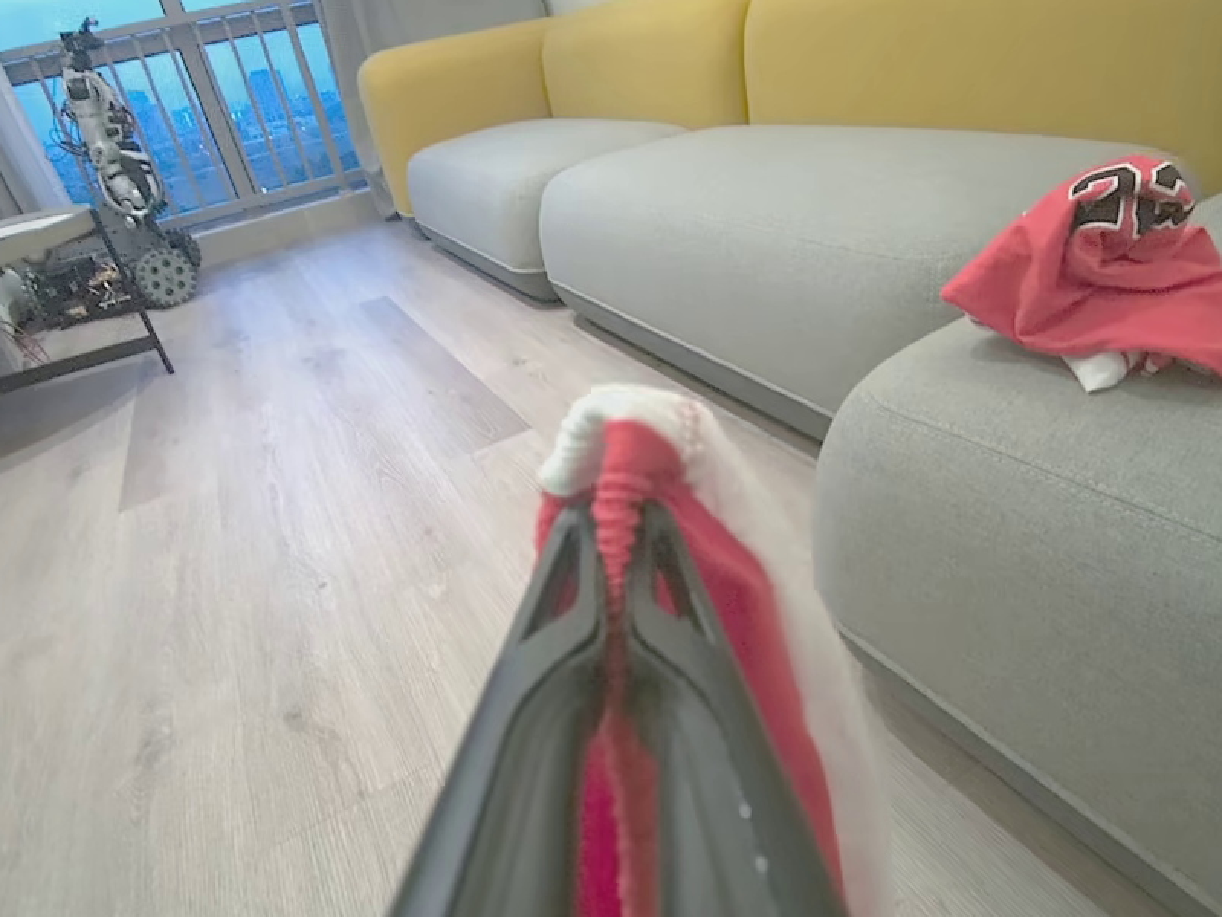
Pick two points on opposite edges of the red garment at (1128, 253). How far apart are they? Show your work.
True size ≈ 11.6 cm
Endpoints: (1114, 350), (1144, 156)
Size in pixels = √((1144 - 1114)² + (350 - 156)²) = 196 px
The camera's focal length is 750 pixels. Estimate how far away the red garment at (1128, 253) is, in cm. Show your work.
Depth = focal length · true size / size in pixels = 750 · 11.6 / 196 = 44.4 cm
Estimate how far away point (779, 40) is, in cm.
169.4
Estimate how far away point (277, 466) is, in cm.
143.5
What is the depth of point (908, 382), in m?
0.581
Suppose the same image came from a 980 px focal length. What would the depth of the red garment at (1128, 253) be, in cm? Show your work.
Depth = focal length · true size / size in pixels = 980 · 11.6 / 196 = 58.0 cm
